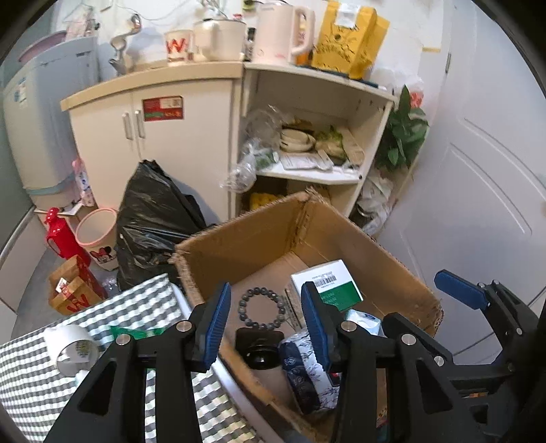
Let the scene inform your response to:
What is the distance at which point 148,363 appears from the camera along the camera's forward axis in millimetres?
62

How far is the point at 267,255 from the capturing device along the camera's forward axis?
367 mm

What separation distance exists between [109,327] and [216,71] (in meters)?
0.610

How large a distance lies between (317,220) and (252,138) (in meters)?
0.465

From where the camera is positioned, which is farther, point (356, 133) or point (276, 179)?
point (276, 179)

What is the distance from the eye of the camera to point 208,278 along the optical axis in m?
0.292

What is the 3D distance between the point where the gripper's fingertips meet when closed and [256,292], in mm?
225

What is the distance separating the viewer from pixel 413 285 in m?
0.229

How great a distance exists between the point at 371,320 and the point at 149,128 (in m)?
0.758

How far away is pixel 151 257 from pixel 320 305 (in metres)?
0.716

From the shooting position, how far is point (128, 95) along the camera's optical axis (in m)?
0.451

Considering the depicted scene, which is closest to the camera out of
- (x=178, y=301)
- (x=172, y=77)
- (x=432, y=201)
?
(x=178, y=301)

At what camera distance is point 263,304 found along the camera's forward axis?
0.335 metres

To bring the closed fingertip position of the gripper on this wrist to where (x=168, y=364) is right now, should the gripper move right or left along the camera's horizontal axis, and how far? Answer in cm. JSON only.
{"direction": "left", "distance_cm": 3.2}

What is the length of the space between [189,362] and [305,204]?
0.955ft

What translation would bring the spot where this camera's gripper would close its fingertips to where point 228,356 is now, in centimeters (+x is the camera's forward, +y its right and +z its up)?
(2.3, -3.0, -6.8)

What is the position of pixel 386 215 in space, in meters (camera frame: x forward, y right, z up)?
(0.973, 0.639, 0.096)

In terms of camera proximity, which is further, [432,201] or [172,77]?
[432,201]

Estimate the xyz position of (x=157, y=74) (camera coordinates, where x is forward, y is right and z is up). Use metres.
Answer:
(0.408, -0.303, 0.452)

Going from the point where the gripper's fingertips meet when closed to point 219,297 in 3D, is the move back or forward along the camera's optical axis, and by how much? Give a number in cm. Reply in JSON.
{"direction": "back", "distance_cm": 3.1}

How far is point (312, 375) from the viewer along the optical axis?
0.690 ft

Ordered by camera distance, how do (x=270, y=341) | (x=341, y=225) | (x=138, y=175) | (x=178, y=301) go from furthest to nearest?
1. (x=138, y=175)
2. (x=341, y=225)
3. (x=178, y=301)
4. (x=270, y=341)

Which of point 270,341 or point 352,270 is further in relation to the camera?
point 352,270

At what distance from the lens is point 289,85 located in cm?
77.0

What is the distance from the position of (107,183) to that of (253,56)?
2.455 ft

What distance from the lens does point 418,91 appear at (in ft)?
1.823

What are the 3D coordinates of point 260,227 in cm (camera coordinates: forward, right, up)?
(29.8, -0.6, 0.9)
